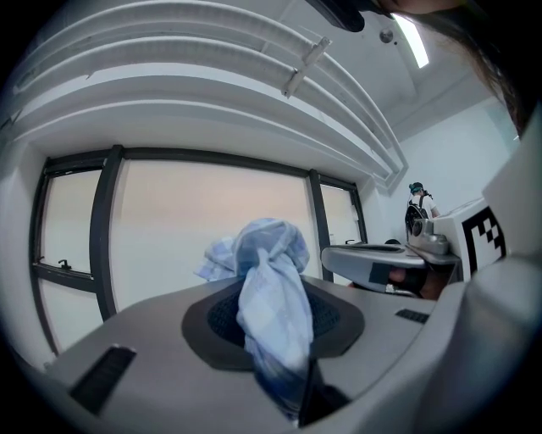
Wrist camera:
What's the camera depth reading for the spot at pixel (x=206, y=203)? Answer: Approximately 77.9 centimeters.
Is it more than 50 centimeters from the camera to the spot at pixel (x=266, y=98)? Return a boolean. Answer: True
Let me know the depth of the spot at pixel (x=168, y=128). Answer: Approximately 52.3 centimeters.
Straight-line distance, the spot at pixel (x=168, y=128) to the spot at pixel (x=195, y=175)? Answer: Approximately 33.6 centimeters.
The spot at pixel (x=372, y=144) or the spot at pixel (x=194, y=259): which one is nearer the camera? Answer: The spot at pixel (x=194, y=259).
i need the depth for the spot at pixel (x=178, y=260) Answer: Approximately 64.0 centimeters.
